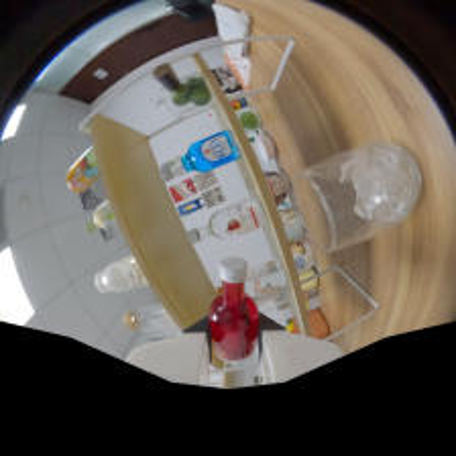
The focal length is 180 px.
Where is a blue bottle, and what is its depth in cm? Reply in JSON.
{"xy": [218, 149], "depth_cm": 18.0}
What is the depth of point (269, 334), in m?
0.093
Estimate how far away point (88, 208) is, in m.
1.604
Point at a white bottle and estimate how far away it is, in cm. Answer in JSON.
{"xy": [125, 273], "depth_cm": 22.4}
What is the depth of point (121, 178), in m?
0.208
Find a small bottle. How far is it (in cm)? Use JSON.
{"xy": [243, 216], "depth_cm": 19.9}
